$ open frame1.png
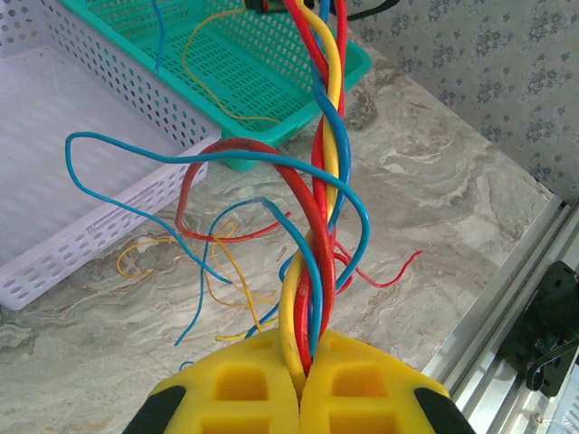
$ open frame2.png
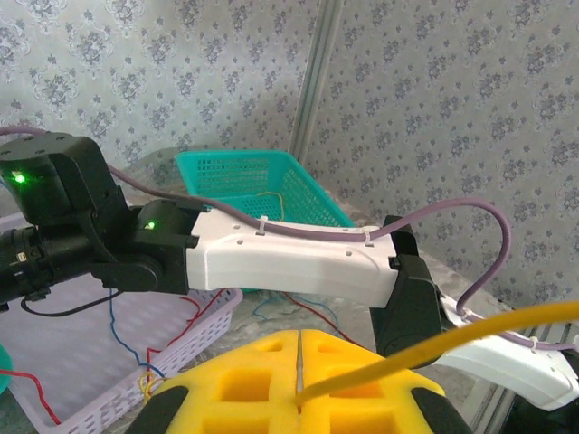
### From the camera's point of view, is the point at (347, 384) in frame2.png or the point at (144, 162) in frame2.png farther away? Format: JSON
{"result": "point at (144, 162) in frame2.png"}

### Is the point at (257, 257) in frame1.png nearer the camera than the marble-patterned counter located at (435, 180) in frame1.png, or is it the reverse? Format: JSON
{"result": "point at (257, 257) in frame1.png"}

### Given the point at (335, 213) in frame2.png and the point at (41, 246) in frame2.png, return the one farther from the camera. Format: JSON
{"result": "point at (335, 213) in frame2.png"}

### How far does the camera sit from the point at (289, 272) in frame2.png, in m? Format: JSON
{"result_m": 0.308}

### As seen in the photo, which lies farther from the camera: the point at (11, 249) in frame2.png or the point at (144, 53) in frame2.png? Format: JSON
{"result": "point at (144, 53) in frame2.png"}

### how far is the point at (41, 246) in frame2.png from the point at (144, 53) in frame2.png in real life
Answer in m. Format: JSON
{"result_m": 0.458}

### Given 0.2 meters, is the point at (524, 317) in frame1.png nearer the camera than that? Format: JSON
{"result": false}

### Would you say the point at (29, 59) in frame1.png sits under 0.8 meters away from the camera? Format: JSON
{"result": true}

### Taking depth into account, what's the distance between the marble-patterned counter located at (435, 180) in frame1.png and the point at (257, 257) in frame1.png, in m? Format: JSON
{"result_m": 0.312}

